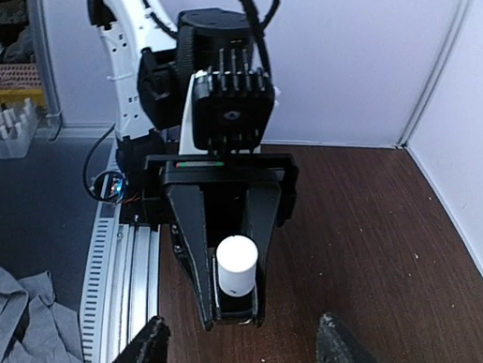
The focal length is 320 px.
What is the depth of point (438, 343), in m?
0.441
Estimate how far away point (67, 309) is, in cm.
41.5
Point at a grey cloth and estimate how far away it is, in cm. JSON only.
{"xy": [12, 338], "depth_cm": 32.7}
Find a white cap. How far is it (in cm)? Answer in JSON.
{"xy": [237, 253], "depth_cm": 11.6}
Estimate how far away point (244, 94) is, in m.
0.128
